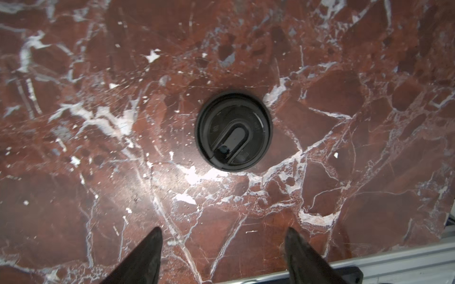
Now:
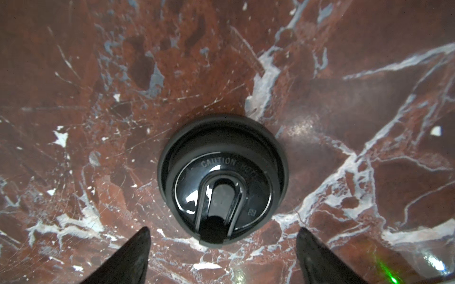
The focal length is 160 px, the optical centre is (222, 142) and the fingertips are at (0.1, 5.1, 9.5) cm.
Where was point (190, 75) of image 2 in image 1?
[246, 67]
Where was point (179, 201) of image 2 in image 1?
[211, 128]
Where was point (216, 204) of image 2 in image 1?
[231, 138]
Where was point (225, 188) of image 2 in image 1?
[241, 131]
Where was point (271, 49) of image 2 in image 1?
[286, 77]
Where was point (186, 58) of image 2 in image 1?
[249, 58]
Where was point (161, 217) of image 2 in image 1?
[179, 143]
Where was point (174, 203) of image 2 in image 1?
[208, 127]
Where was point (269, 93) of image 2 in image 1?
[277, 97]
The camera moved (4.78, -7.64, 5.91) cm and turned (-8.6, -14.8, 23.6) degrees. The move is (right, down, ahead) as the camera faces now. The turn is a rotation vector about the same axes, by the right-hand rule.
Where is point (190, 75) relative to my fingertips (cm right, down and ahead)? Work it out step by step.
Match in image 1: (246, 67)
Lens distortion: small
Corrected for the turn = (246, 67) rotated by (8.6, 14.8, -23.6) degrees = (251, 18)
Shift in x = 251 − 190 = 61 px
Pixels from centre = 251 − 222 = 29 px
Depth = (focal length × move right − pixels from centre × move ahead) / shift = (160 × 4.78 − 29 × 5.91) / 61 = (764.8 − 171.39) / 61 = 593.41 / 61 = 9.7 cm
Right of the camera ≈ -2.0 cm
Down from the camera ≈ -3.8 cm
From the fingertips = (right, down, depth) − fingertips = (-2.0, -3.8, 9.7) − (0.1, 5.1, 9.5) = (-2.1, -8.9, 0.2) cm
Would the fingertips close on that exact spot? no
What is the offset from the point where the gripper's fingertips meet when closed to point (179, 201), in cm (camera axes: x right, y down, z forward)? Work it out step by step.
Match in image 1: (211, 128)
Lens distortion: small
Corrected for the turn = (211, 128) rotated by (8.6, 14.8, -23.6) degrees = (242, 101)
Shift in y = 101 − 201 = -100 px
Pixels from centre = 101 − 142 = -41 px
Depth = (focal length × move down − pixels from centre × move ahead) / shift = (160 × (-7.64) − (-41) × 5.91) / (-100) = (-1222.4 − (-242.31)) / (-100) = -980.09 / (-100) = 9.8 cm
Right of the camera ≈ -2.6 cm
Down from the camera ≈ 3.4 cm
From the fingertips = (right, down, depth) − fingertips = (-2.6, 3.4, 9.8) − (0.1, 5.1, 9.5) = (-2.7, -1.7, 0.3) cm
Would the fingertips close on that exact spot? maybe
